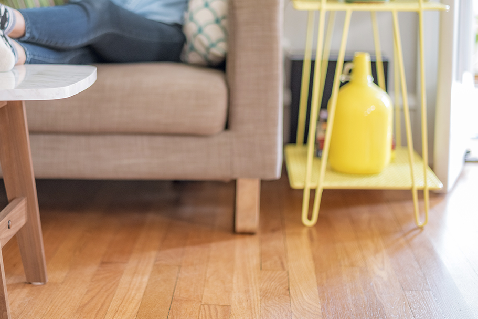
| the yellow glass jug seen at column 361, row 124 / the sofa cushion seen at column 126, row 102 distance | 2 feet |
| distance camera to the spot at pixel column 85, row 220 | 7 feet |
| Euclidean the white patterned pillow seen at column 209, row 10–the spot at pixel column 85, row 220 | 2 feet |
